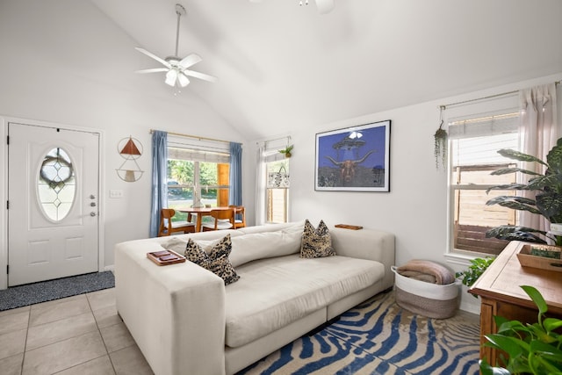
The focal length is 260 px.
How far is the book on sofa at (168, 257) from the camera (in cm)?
184.6
